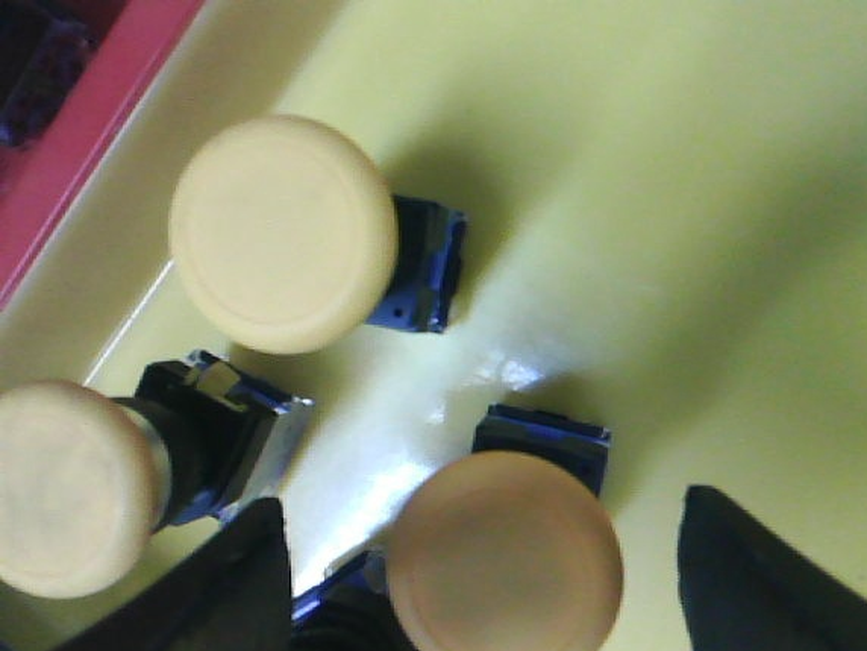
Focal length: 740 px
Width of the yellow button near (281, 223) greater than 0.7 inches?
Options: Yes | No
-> Yes
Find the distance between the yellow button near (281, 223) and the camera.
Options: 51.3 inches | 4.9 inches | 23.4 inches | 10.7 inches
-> 4.9 inches
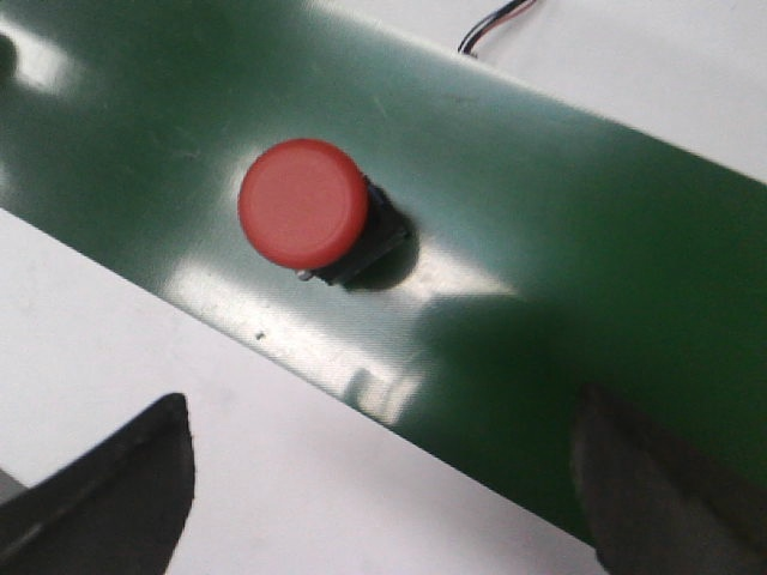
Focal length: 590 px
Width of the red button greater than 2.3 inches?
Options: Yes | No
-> No
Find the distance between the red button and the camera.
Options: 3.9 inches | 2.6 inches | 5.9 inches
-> 5.9 inches
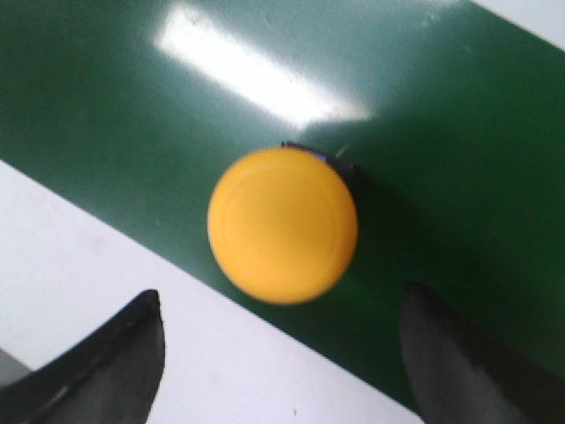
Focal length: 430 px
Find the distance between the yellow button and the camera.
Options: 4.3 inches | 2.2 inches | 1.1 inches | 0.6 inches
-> 4.3 inches
